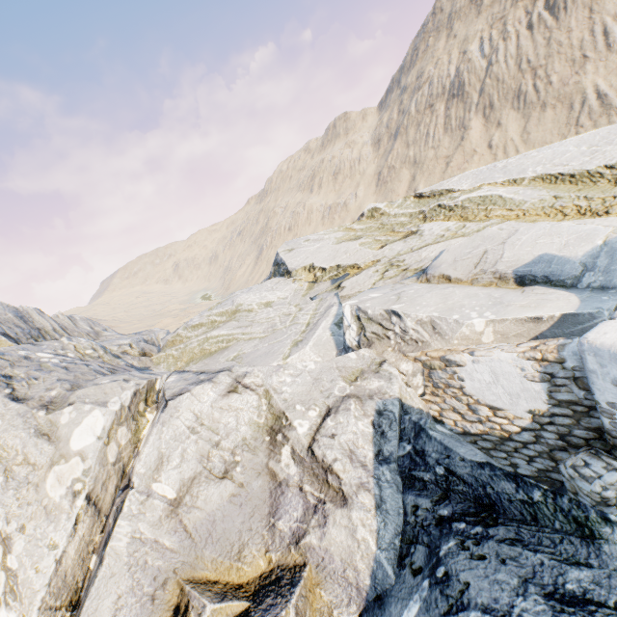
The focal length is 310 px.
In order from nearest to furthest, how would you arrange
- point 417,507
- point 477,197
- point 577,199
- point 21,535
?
point 417,507, point 21,535, point 577,199, point 477,197

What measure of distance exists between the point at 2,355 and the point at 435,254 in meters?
14.3

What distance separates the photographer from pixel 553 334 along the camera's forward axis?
643 centimetres

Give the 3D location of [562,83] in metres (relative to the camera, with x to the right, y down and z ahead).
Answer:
(29.88, -26.47, 36.28)

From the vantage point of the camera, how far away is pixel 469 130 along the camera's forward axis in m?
45.4

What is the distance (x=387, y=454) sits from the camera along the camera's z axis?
549cm

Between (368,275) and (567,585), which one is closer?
(567,585)

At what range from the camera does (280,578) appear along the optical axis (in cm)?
473

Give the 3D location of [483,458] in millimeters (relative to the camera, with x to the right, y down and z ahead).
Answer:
(2625, 2249, 4629)

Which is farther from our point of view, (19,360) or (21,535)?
(19,360)

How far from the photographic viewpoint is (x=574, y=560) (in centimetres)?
349

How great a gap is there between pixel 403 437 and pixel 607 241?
698cm

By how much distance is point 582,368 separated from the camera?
185 inches

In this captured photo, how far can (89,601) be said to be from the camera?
15.5 feet

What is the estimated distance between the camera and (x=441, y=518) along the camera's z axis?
4.43m

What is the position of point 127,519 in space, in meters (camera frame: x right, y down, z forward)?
(-3.11, 3.62, 5.30)

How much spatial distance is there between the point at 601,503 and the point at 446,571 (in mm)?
2764

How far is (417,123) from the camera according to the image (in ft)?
191

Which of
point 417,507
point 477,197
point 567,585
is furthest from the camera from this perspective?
point 477,197

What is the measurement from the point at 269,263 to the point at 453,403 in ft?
232

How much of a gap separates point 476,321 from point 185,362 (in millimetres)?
12702

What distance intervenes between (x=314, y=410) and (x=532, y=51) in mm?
58489

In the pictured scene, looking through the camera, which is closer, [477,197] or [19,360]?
[19,360]
